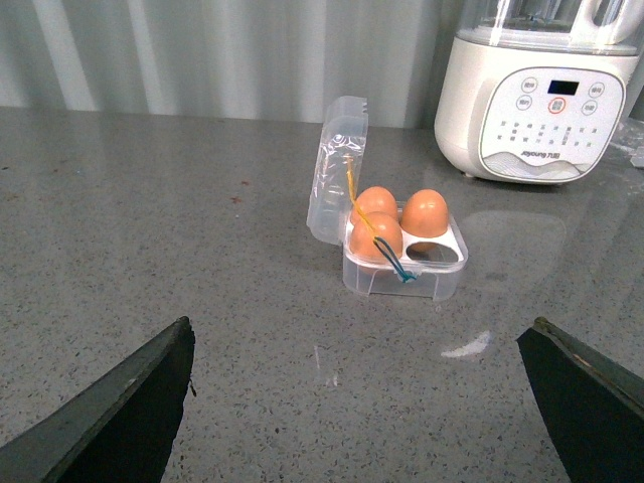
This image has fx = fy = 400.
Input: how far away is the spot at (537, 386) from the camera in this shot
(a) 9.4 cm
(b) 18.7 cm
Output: a
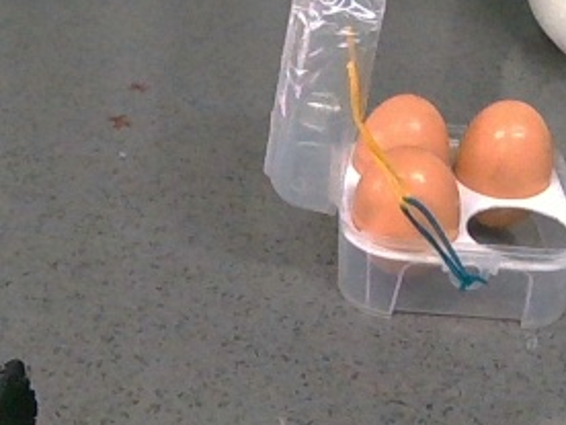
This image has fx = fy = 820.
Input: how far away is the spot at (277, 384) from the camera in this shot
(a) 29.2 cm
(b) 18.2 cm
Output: a
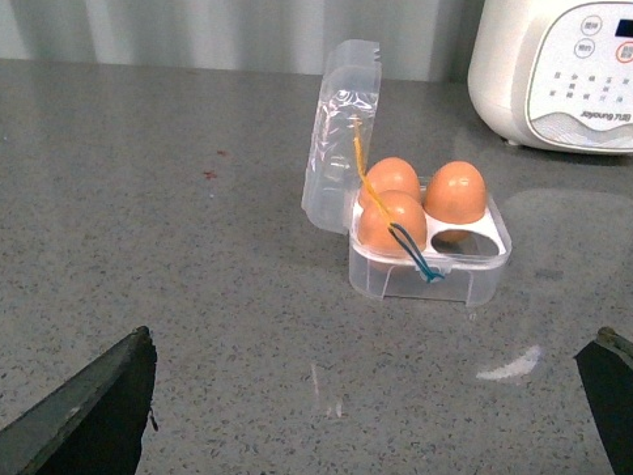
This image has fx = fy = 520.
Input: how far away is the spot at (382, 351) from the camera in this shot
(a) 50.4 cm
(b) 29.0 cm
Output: b
